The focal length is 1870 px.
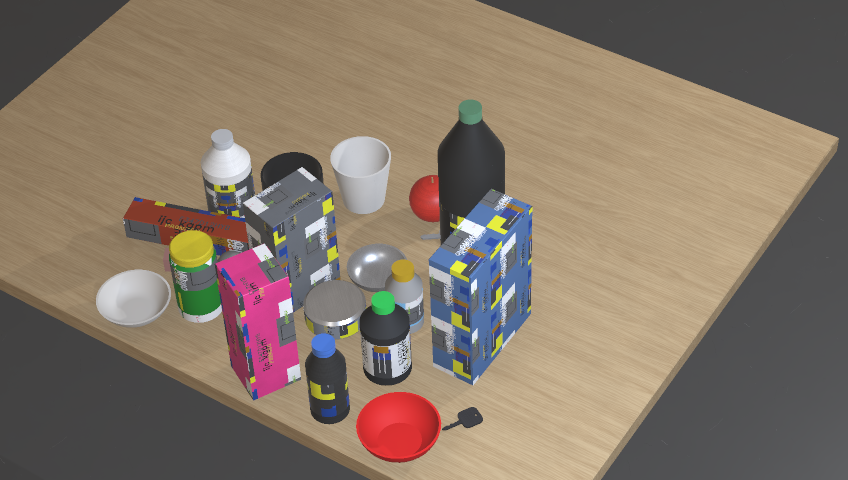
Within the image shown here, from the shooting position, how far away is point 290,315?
238.9 cm

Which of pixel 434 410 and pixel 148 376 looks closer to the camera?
pixel 434 410

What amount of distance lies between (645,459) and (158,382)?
90.4 cm

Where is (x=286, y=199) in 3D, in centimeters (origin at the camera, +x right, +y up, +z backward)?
(-18.1, 5.3, -247.0)

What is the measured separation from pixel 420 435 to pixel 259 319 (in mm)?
257

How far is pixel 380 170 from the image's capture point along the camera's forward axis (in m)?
2.64

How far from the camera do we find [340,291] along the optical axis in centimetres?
254.5

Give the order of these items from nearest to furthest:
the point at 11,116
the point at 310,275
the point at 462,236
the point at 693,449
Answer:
1. the point at 462,236
2. the point at 310,275
3. the point at 11,116
4. the point at 693,449

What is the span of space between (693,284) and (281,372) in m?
0.58

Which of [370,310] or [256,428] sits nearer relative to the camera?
[370,310]

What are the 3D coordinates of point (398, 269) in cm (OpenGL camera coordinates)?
(-3.4, -3.9, -247.4)

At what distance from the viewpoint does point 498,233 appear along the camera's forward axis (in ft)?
7.78

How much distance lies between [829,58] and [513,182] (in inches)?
60.47

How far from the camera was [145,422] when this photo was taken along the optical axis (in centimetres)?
339.6

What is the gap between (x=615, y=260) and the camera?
8.589 ft

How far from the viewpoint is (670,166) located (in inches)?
108.15

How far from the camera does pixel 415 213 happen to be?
2.66m

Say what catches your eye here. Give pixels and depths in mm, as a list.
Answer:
- bowl (133, 298): 2591 mm
- jar (195, 276): 2487 mm
